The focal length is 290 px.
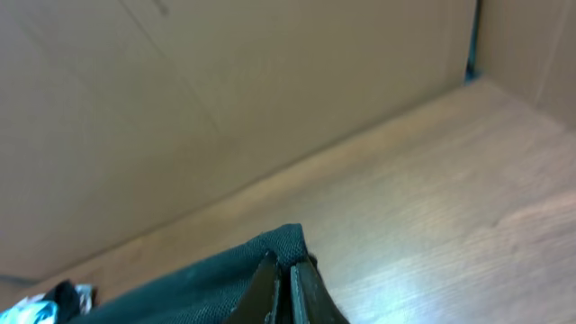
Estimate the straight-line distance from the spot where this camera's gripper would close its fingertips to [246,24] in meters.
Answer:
0.531

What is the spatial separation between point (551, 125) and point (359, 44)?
45.7 cm

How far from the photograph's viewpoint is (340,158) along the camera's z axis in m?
0.807

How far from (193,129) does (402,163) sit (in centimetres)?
51.0

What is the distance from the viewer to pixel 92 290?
0.853 meters

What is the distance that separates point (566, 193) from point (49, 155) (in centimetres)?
103.3

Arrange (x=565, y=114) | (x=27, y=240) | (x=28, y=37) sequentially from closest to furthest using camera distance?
(x=28, y=37)
(x=565, y=114)
(x=27, y=240)

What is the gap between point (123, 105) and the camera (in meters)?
0.582

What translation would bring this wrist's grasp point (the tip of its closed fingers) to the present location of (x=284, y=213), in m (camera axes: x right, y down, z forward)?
(-0.001, 0.103, 0.668)

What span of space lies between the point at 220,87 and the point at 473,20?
617 millimetres

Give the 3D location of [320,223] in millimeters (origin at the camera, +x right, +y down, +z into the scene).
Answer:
(85, 151, 703)

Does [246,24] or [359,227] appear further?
[359,227]

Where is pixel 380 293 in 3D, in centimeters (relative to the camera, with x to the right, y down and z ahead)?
(18.2, 25.5, 55.6)

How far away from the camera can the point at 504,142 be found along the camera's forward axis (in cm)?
65.2

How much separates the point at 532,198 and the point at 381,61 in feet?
1.368

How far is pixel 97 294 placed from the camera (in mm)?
834

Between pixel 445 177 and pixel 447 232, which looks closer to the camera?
pixel 447 232

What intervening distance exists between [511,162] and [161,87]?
745 mm

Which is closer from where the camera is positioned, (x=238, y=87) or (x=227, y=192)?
(x=238, y=87)

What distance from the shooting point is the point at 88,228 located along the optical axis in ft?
2.703

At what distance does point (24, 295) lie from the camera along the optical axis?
3.117ft

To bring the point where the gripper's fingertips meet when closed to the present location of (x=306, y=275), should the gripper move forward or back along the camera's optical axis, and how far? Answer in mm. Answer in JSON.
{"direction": "back", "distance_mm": 22}

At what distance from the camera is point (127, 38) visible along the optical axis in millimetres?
494

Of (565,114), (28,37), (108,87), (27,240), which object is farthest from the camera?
(27,240)

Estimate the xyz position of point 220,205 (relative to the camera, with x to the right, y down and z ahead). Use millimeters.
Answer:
(-195, 134, 874)

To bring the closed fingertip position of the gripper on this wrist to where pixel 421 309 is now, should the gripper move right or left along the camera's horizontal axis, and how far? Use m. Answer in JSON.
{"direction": "right", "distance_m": 0.242}

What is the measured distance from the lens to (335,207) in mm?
717
